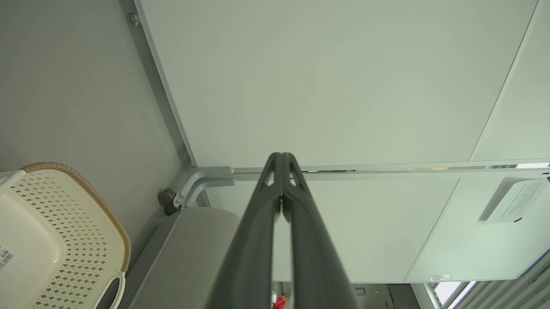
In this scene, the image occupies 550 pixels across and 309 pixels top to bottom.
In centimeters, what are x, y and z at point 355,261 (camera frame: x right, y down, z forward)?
(48.6, 70.8, 128.2)

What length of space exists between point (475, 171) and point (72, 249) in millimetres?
1336

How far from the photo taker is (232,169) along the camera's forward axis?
91.8 centimetres

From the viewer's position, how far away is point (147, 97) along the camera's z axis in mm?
729

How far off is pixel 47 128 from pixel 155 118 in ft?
1.183

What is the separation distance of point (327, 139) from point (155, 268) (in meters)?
0.687

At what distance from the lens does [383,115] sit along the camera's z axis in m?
0.741

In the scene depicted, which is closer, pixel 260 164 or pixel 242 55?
pixel 242 55

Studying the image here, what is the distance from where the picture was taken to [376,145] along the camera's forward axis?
0.815m

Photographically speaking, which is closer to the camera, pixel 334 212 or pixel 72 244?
pixel 72 244

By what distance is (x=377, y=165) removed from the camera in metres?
0.869

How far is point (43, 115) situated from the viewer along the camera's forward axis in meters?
0.409

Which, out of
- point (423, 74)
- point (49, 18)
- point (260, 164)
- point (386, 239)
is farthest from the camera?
point (386, 239)

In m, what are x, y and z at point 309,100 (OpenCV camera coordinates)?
(0.114, -0.162, 0.729)

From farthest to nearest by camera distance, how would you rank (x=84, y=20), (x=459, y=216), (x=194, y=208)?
(x=459, y=216)
(x=194, y=208)
(x=84, y=20)

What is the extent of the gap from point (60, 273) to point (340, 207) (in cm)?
98.1

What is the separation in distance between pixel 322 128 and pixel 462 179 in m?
0.665

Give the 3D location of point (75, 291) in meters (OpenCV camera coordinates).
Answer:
(-0.394, 0.285, 0.381)

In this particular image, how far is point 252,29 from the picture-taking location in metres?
0.617

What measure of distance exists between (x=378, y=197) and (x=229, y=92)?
0.801 meters

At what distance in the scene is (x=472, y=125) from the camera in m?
0.736

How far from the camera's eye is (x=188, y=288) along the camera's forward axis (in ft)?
1.668
